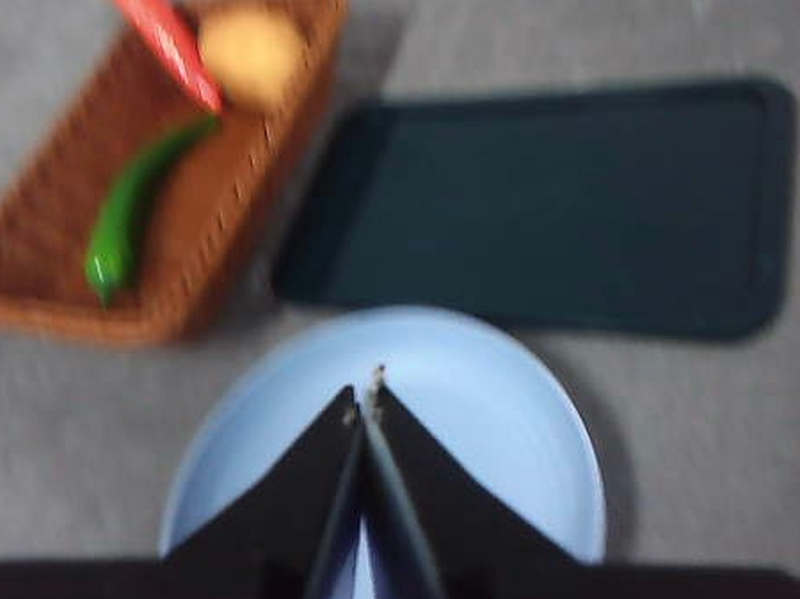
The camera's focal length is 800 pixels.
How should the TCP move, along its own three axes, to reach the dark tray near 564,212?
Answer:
Right by 10.4 centimetres, then down by 6.0 centimetres, then forward by 29.2 centimetres.
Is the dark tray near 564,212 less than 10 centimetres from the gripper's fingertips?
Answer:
No.
